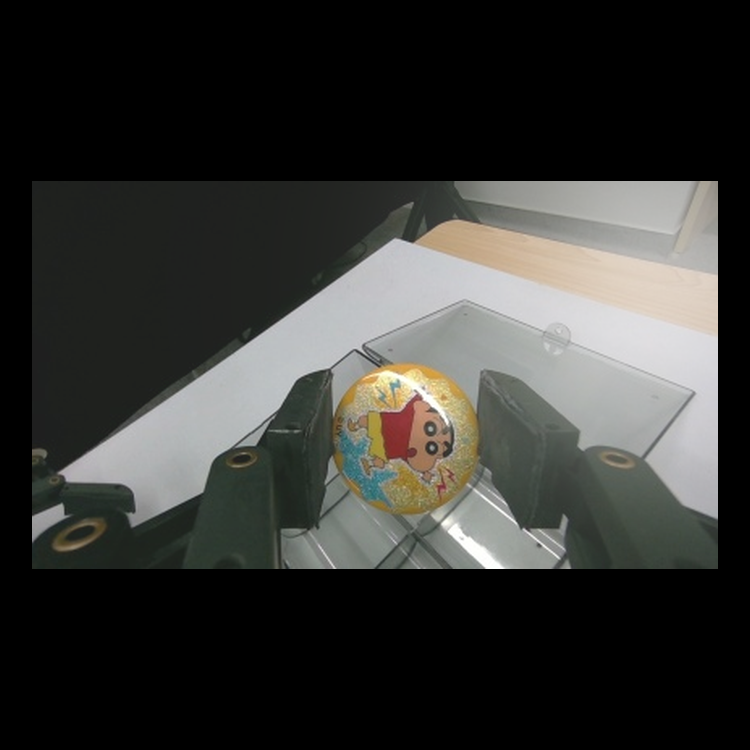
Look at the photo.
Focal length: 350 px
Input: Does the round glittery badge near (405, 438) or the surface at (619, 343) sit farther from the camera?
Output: The surface at (619, 343)
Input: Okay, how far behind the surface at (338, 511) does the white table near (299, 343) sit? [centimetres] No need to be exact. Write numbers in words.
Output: Thirteen centimetres
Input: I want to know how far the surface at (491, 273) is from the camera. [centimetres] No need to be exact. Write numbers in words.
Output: Thirty-five centimetres
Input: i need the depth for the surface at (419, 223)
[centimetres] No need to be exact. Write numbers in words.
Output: One hundred forty-one centimetres
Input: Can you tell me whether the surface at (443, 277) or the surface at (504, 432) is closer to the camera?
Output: The surface at (504, 432)
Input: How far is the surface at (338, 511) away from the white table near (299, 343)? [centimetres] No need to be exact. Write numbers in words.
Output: Nineteen centimetres
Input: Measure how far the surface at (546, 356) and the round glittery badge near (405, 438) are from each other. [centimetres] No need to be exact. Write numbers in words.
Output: Twenty-two centimetres
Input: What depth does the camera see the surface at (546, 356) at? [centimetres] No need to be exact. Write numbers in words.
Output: Twenty-seven centimetres
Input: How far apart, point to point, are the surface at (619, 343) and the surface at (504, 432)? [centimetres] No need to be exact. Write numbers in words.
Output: Twenty-four centimetres
